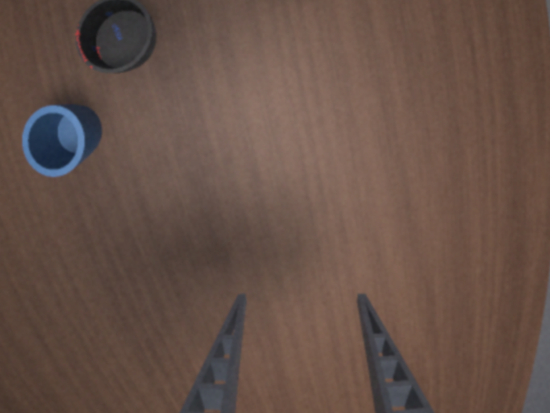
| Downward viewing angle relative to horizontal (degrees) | 70 |
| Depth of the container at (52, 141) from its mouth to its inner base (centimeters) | 3.4 |
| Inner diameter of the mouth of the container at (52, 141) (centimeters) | 2.5 |
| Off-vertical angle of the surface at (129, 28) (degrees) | 90 |
